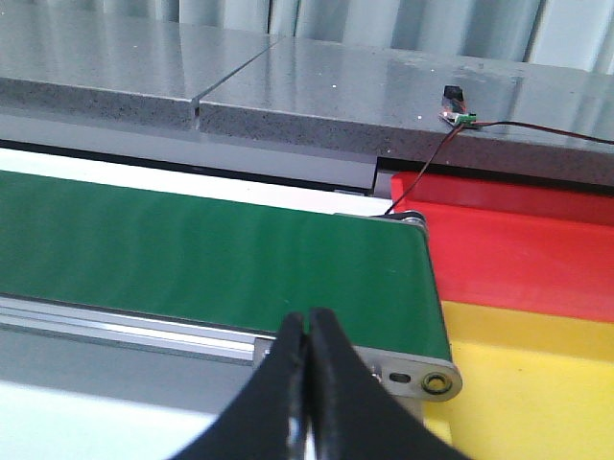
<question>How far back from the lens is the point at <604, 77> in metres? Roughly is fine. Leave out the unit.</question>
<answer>1.00</answer>
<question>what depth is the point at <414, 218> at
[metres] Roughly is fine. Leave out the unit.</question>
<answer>0.40</answer>
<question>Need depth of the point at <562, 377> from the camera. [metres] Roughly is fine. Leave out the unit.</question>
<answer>0.35</answer>
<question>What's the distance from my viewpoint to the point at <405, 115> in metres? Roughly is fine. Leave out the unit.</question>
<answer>0.58</answer>
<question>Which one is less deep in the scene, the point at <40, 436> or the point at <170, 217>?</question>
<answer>point at <40, 436></answer>
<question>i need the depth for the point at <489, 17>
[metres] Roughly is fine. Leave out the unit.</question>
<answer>1.09</answer>
